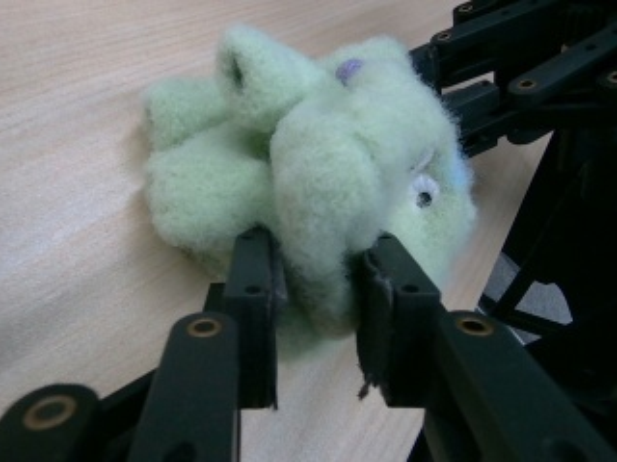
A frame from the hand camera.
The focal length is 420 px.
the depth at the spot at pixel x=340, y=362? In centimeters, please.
approx. 12.9 cm
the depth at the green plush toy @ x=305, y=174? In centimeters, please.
approx. 7.9 cm
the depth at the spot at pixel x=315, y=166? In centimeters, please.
approx. 8.2 cm
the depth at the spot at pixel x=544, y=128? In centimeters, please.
approx. 13.5 cm
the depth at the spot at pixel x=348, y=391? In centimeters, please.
approx. 12.6 cm
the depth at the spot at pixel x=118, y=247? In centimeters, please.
approx. 10.3 cm
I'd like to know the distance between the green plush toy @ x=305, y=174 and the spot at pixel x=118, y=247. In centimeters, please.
approx. 5.6 cm
